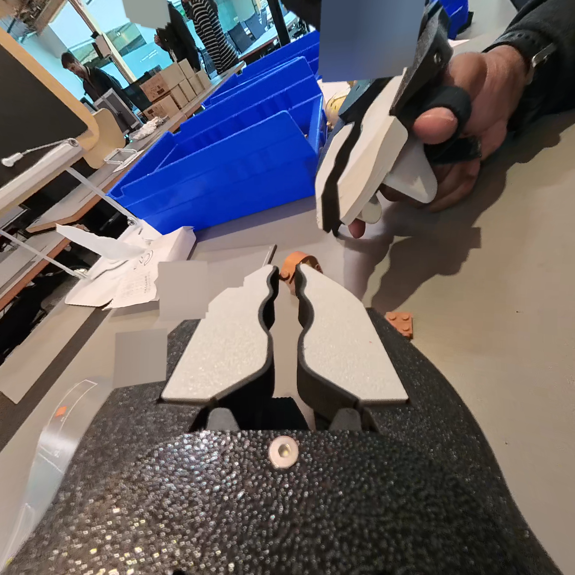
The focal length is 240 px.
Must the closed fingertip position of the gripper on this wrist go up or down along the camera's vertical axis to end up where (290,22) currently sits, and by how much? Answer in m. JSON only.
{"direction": "up", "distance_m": 3.608}

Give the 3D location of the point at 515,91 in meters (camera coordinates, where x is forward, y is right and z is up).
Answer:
(0.181, 0.171, 0.146)

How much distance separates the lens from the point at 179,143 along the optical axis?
1.529 ft

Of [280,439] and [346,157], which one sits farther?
[346,157]

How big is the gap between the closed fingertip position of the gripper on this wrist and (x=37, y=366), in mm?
417

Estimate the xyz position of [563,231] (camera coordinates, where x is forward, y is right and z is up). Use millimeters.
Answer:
(162, 185, 37)

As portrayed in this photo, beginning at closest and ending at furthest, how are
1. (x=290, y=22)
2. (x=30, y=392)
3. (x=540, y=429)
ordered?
(x=540, y=429), (x=30, y=392), (x=290, y=22)

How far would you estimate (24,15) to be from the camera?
4577 millimetres

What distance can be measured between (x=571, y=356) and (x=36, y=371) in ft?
1.753

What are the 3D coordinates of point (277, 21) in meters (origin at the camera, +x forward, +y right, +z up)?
(1.104, -0.046, 1.219)

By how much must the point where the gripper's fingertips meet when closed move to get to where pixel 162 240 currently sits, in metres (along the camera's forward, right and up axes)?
(0.201, -0.178, 0.057)

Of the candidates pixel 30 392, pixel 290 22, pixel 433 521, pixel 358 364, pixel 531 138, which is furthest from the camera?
pixel 290 22

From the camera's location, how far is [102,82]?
10.706 feet

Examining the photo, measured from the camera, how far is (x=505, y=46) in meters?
0.180

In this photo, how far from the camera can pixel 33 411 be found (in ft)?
0.915

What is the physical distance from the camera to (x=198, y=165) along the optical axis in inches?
11.22

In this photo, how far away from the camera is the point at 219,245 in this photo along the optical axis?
0.332m

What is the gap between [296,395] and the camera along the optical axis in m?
0.169

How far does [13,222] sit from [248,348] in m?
2.422

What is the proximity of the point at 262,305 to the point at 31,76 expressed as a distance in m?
0.576

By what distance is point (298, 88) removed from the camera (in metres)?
0.375

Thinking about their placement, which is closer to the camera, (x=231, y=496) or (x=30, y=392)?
(x=231, y=496)

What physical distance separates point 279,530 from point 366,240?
221 millimetres

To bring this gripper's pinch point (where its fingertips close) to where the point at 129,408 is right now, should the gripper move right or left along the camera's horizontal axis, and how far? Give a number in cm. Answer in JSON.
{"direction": "left", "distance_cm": 3.8}

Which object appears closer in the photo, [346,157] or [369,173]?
[369,173]

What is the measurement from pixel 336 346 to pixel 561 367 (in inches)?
5.25

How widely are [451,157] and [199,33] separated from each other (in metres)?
3.712
